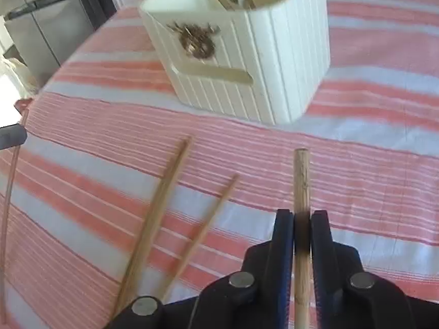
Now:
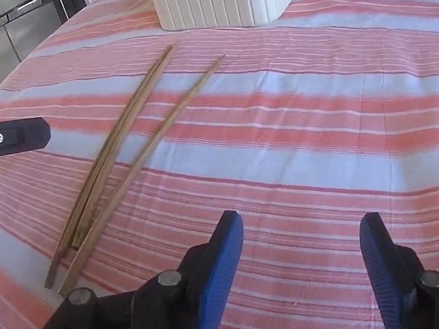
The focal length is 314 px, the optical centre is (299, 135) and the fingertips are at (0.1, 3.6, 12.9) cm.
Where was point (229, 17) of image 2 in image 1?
[248, 113]
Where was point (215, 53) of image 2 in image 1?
[230, 167]
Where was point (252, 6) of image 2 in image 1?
[272, 107]
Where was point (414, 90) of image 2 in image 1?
[421, 269]
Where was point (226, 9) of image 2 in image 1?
[244, 105]
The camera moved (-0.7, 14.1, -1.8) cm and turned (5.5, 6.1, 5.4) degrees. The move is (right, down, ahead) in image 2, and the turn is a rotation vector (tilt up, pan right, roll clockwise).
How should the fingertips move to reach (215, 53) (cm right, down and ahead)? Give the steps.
In image 1: (230, 167)
Lens distortion: small
Without the rotation = (230, 167) rotated by (-5.5, -6.1, -5.4) degrees = (198, 208)
Disparity in y = 208 - 53 = 155 px
Pixels from centre = 208 - 135 = 73 px
Depth = (focal length · move down - pixels from centre · move ahead) / disparity = (314 · 14.1 - 73 · (-1.8)) / 155 = (4427.4 - (-131.4)) / 155 = 4558.8 / 155 = 29.4 cm
Right of the camera ≈ -8.3 cm
Down from the camera ≈ -8.0 cm
From the fingertips = (right, down, depth) - fingertips = (-8.3, -8.0, 29.4) - (0.1, 3.6, 12.9) = (-8.4, -11.6, 16.5) cm
Between the fingers? no
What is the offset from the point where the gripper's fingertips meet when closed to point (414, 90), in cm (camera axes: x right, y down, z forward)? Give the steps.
In image 1: (421, 269)
Lens distortion: too large to triangulate
Depth ≈ 21.9 cm
Right of the camera ≈ 8.5 cm
Down from the camera ≈ -3.3 cm
From the fingertips = (right, down, depth) - fingertips = (8.5, -3.3, 21.9) - (0.1, 3.6, 12.9) = (8.4, -6.9, 9.0) cm
Between the fingers? no
